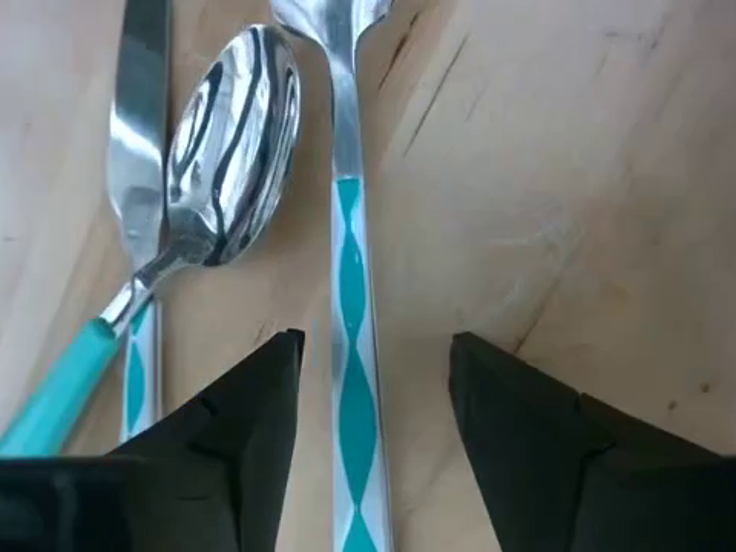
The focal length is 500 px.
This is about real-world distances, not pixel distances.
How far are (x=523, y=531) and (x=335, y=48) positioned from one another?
0.097 metres

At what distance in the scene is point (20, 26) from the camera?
0.431 feet

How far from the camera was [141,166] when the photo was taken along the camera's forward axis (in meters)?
0.118

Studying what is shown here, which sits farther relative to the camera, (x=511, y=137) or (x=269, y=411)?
(x=511, y=137)

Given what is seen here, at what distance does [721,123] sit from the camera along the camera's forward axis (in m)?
0.088

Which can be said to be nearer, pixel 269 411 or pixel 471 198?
pixel 269 411

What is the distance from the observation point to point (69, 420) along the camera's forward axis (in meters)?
0.127

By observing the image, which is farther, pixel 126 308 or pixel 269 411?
pixel 126 308

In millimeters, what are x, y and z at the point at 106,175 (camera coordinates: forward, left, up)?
(125, 68, 26)

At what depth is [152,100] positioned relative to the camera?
0.389 feet

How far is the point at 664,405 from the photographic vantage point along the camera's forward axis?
0.094 metres

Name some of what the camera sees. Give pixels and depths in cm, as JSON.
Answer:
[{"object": "fork", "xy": [350, 261], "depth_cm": 10.7}]

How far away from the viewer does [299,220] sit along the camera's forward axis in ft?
0.372

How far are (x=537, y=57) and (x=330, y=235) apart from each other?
5.4 centimetres

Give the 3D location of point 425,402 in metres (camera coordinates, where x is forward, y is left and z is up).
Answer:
(0.107, -0.012, -0.027)

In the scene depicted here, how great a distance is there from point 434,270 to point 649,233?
40mm

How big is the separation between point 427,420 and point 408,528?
0.025m

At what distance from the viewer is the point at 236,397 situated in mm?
73
